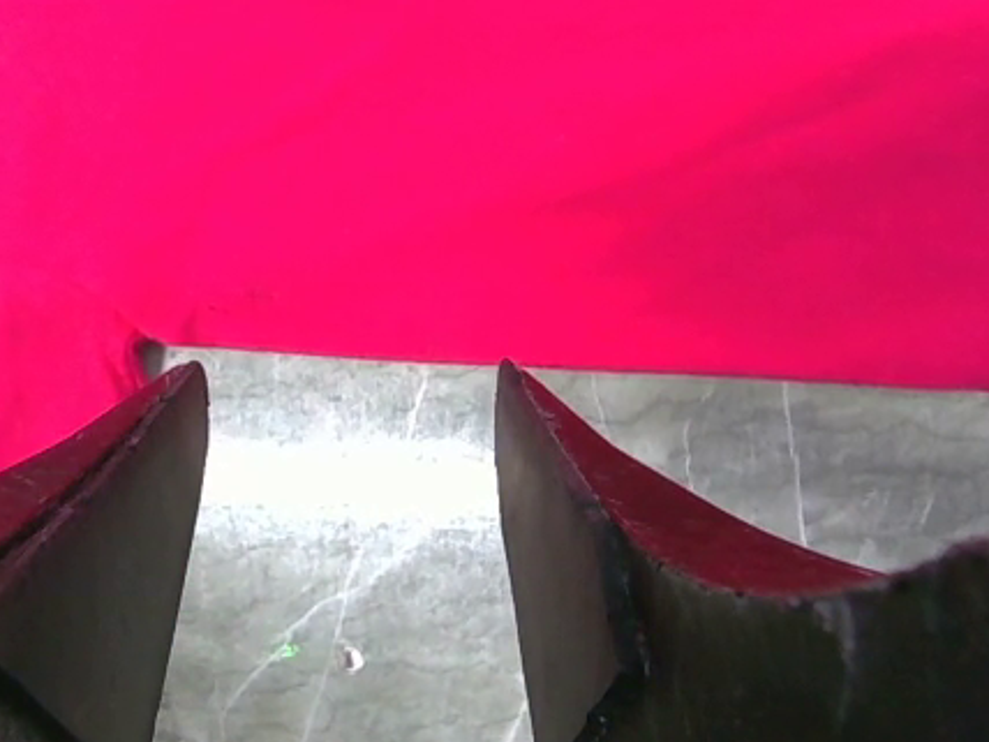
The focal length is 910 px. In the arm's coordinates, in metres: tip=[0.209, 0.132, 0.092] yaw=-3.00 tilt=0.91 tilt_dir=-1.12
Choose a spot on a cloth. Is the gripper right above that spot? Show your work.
Cloth: pixel (671, 49)
Going straight down, the gripper lands at: (487, 344)
Offset right in the image ≈ 0.044 m
Offset up in the image ≈ 0.069 m
Image right, in the arm's axes = (cos(yaw), sin(yaw)) = (cos(-3.00), sin(-3.00)) = (-0.990, -0.141)
Image up, in the arm's axes = (-sin(yaw), cos(yaw)) = (0.141, -0.990)
Move = offset right × image right + offset up × image up = 0.044 × (-0.990, -0.141) + 0.069 × (0.141, -0.990) = (-0.034, -0.075) m
Goal = tip + move = (0.209, 0.132) + (-0.034, -0.075) = (0.175, 0.057) m
Length of the move = √((-0.034)² + (-0.075)²) = 0.082 m
Lined up (within 0.02 m)? 0.082 ≥ 0.02, so no
